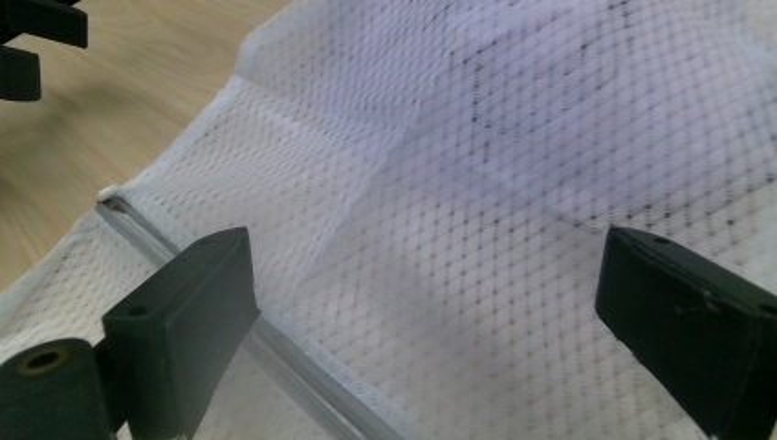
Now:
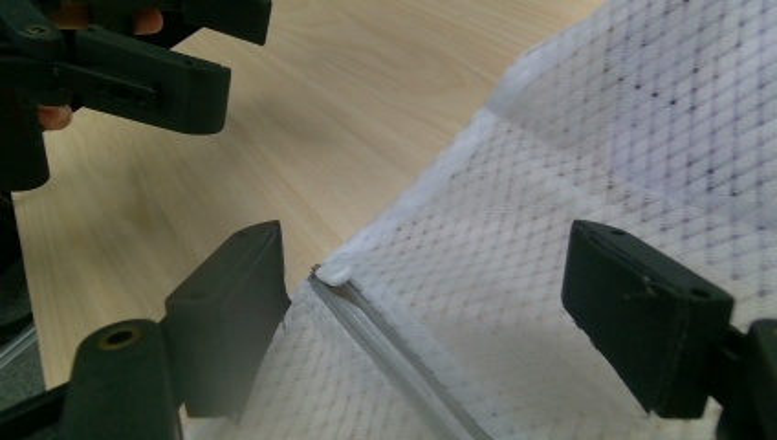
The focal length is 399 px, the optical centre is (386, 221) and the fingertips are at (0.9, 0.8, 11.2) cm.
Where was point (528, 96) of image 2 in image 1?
[258, 61]
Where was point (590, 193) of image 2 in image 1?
[302, 125]
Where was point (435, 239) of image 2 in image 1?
[195, 166]
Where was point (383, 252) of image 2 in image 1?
[158, 181]
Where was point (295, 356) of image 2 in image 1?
[83, 260]
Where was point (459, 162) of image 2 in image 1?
[214, 112]
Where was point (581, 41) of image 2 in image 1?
[293, 23]
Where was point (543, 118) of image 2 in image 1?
[269, 76]
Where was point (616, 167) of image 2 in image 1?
[319, 105]
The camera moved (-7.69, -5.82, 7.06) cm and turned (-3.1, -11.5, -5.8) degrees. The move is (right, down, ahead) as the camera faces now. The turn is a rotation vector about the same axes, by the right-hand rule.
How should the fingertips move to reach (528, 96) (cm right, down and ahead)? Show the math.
Match in image 1: (258, 61)
Lens distortion: small
Corrected for the turn = (258, 61) rotated by (3.1, 11.5, 5.8) degrees = (357, 34)
Parallax in x = 357 − 528 = -171 px
Pixels from centre = 357 − 386 = -29 px
Depth = (focal length × move right − pixels from centre × move ahead) / parallax = (399 × (-7.69) − (-29) × 7.06) / (-171) = (-3068.31 − (-204.74)) / (-171) = -2863.57 / (-171) = 16.7 cm
Right of the camera = (x − centre x) × depth / focal length = (528 − 386) × 16.7 / 399 = 5.9 cm
Down from the camera = (y − centre y) × depth / focal length = (96 − 221) × 16.7 / 399 = -5.2 cm
Offset = (right, down, depth) − fingertips = (5.9, -5.2, 16.7) − (0.9, 0.8, 11.2) = (5.0, -6.0, 5.5) cm
If I closed now, would that point be between the fingertips? no
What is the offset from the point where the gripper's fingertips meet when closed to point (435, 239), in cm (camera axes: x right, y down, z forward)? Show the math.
Match in image 1: (195, 166)
Lens distortion: small
Corrected for the turn = (195, 166) rotated by (3.1, 11.5, 5.8) degrees = (291, 134)
Parallax in x = 291 − 435 = -144 px
Pixels from centre = 291 − 386 = -95 px
Depth = (focal length × move right − pixels from centre × move ahead) / parallax = (399 × (-7.69) − (-95) × 7.06) / (-144) = (-3068.31 − (-670.7)) / (-144) = -2397.61 / (-144) = 16.7 cm
Right of the camera = (x − centre x) × depth / focal length = (435 − 386) × 16.7 / 399 = 2.1 cm
Down from the camera = (y − centre y) × depth / focal length = (239 − 221) × 16.7 / 399 = 0.8 cm
Offset = (right, down, depth) − fingertips = (2.1, 0.8, 16.7) − (0.9, 0.8, 11.2) = (1.2, 0.0, 5.5) cm
If I closed now, would that point be between the fingertips? no
